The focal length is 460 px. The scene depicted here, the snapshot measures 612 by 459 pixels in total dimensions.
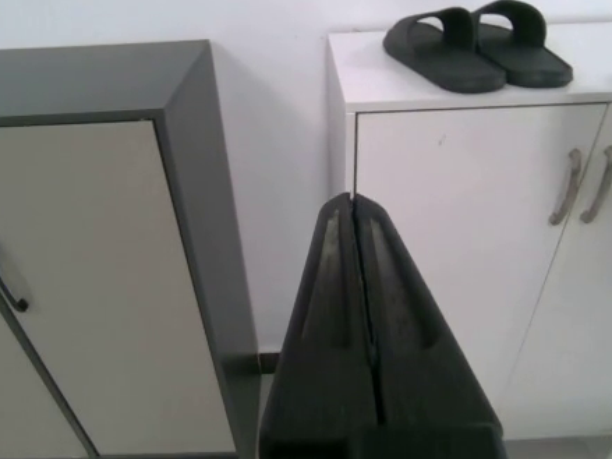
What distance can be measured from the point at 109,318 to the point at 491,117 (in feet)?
1.866

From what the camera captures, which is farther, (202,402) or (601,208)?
(202,402)

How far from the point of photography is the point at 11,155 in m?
0.496

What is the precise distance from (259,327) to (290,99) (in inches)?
23.72

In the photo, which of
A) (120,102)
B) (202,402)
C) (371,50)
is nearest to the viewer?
(120,102)

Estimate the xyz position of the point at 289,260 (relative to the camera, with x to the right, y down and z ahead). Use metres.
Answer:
(-0.039, 0.068, 1.022)

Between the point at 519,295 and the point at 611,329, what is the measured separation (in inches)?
7.97

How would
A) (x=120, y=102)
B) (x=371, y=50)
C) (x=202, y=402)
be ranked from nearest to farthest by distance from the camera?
(x=120, y=102), (x=371, y=50), (x=202, y=402)

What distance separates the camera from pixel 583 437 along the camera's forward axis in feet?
3.381

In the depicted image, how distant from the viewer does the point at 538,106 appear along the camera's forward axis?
48.6 centimetres

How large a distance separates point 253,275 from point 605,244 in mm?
694

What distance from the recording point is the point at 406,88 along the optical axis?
0.501 meters

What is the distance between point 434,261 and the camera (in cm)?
61.2

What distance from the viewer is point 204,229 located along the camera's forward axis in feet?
2.084

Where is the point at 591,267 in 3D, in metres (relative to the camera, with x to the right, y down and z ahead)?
(0.404, 0.053, 0.633)

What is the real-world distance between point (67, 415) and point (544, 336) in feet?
2.717

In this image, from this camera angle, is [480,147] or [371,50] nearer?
[480,147]

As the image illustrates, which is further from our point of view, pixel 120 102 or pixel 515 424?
pixel 515 424

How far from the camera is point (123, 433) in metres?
0.854

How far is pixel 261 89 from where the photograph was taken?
2.581 feet

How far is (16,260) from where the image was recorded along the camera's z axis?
58.7 cm

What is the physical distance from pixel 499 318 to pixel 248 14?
0.612 meters

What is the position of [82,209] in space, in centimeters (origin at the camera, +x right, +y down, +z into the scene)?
(-26.4, -2.3, 53.9)
